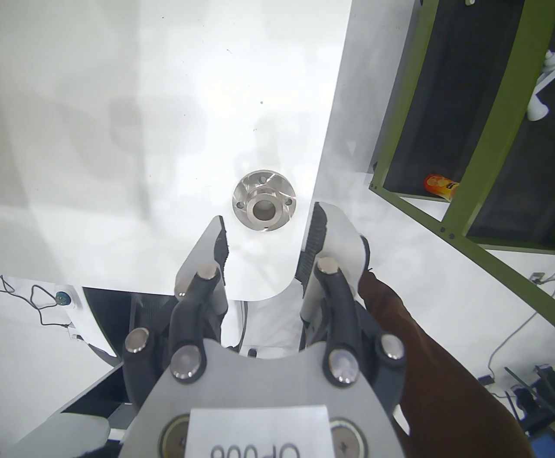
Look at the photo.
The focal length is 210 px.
Q1. The spot at (138, 129) — depth? Answer in millimeters.
A1. around 162 millimeters

Q2. From the camera, how far is the spot at (283, 260)? Answer in millimeters.
A2. around 219 millimeters

Q3. distance camera the spot at (62, 198)
Answer in millimeters.
A3. around 187 millimeters

Q4. Along the viewing direction, how far away is the spot at (449, 177)? Answer in millimeters.
A4. around 685 millimeters

Q5. I want to know how far the spot at (417, 173) is from the camera. Answer in millimeters.
A5. around 674 millimeters

Q6. Could you work out the distance between the spot at (326, 347) and the spot at (449, 177)? Answer in millimeters.
A6. around 886 millimeters

